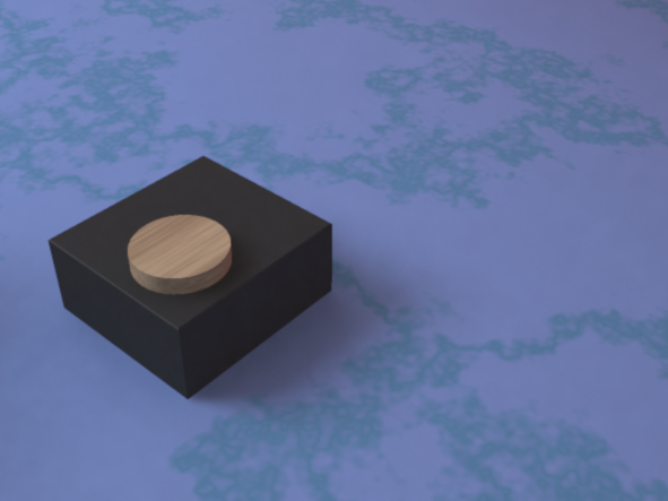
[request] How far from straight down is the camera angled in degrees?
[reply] 51
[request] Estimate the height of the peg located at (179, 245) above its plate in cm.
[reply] 0.7
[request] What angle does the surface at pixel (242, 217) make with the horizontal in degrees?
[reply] 0
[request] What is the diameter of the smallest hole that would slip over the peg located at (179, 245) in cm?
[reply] 3.6
